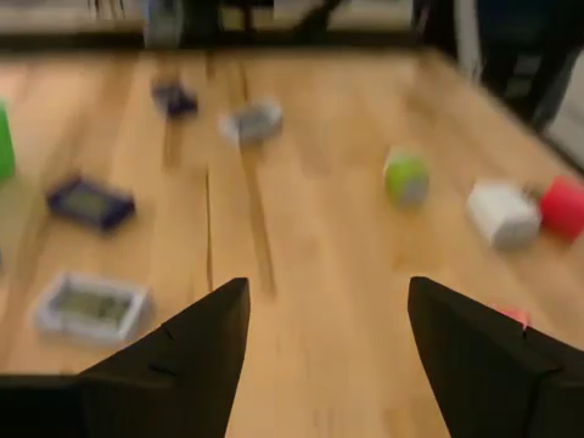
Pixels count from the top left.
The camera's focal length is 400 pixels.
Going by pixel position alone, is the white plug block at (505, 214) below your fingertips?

No.

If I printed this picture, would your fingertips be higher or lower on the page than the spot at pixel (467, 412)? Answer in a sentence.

The fingertips are higher in the picture.

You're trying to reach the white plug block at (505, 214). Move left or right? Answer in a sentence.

The side of the gripper that the white plug block at (505, 214) is on is the right.

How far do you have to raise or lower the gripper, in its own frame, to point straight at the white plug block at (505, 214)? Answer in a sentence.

The gripper's vertical error to the white plug block at (505, 214), expressed in its own frame, is 42 mm down.

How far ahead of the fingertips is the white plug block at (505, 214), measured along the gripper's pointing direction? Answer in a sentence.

For the fingertips to be even with the white plug block at (505, 214), the arm must advance 189 mm.

